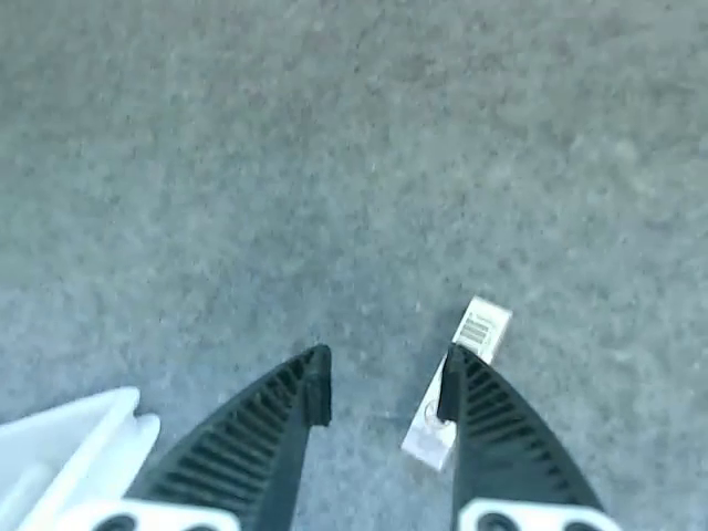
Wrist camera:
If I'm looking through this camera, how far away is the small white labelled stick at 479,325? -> 19.6 centimeters
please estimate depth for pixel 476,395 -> 10.9 centimeters
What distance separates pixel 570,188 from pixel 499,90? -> 6.2 centimeters
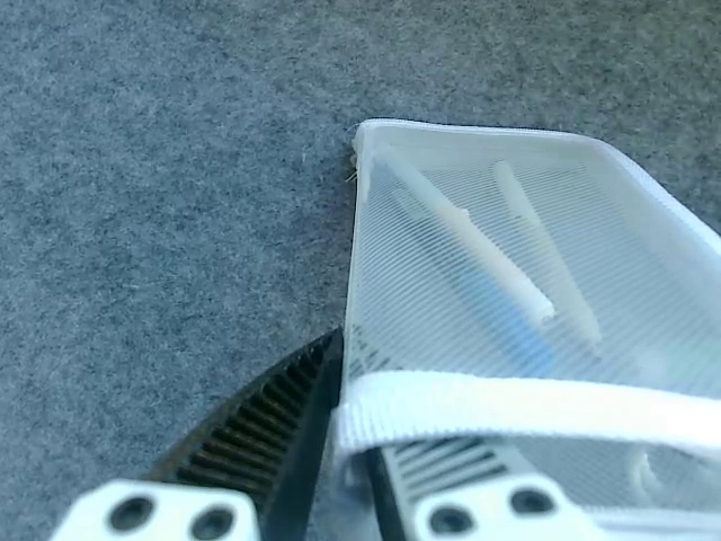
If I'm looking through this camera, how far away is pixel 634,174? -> 25.2 centimeters
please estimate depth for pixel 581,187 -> 24.9 centimeters
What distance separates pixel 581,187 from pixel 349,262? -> 11.9 centimeters
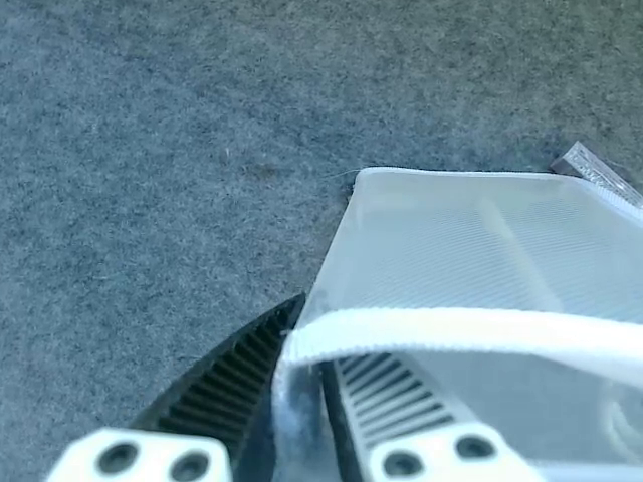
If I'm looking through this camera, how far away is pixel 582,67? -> 28.3 centimeters
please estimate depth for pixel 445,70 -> 28.6 centimeters
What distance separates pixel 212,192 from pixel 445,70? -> 16.4 centimeters
